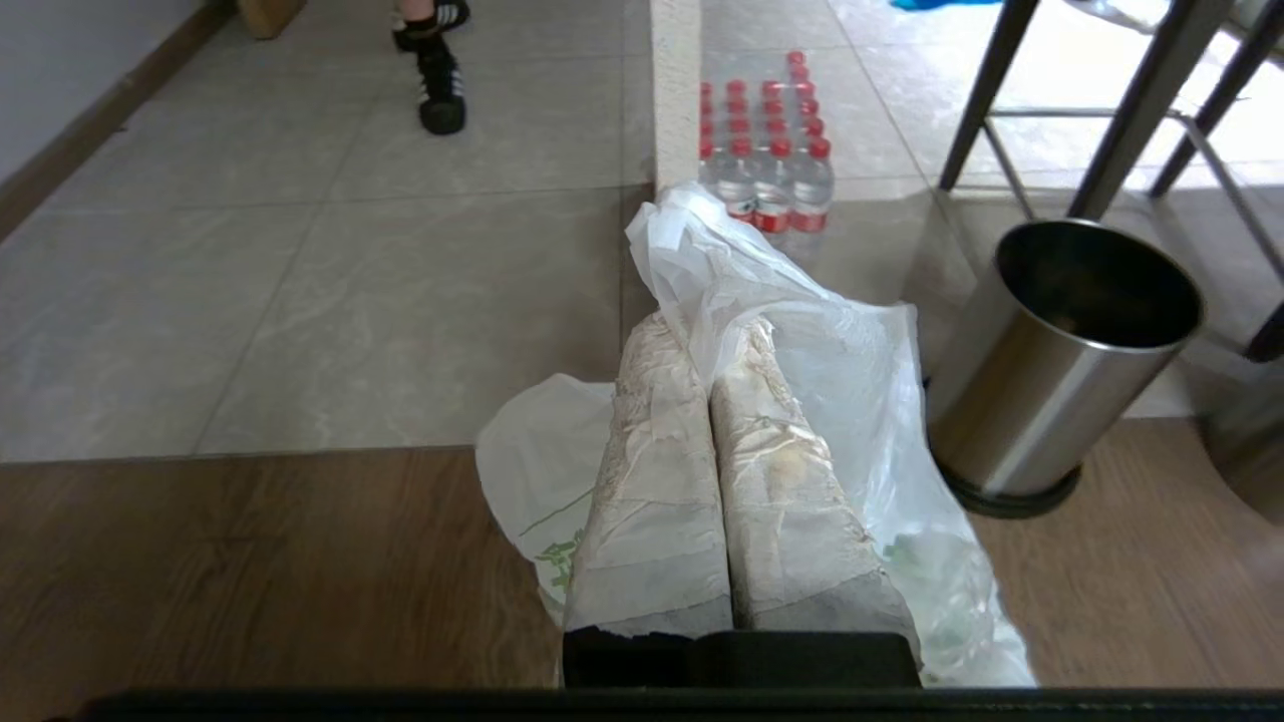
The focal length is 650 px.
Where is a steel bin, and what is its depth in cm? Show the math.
Position in the image: (1063, 362)
Edges: (968, 301), (1115, 420)
Span in the image = √((1115 - 968)² + (420 - 301)²) = 189 px
True span ≈ 19.2 cm
Distance = focal length · true span / span in the image = 650 · 19.2 / 189 = 66.0 cm
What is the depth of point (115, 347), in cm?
105.7
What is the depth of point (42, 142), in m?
1.37
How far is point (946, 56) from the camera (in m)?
1.67
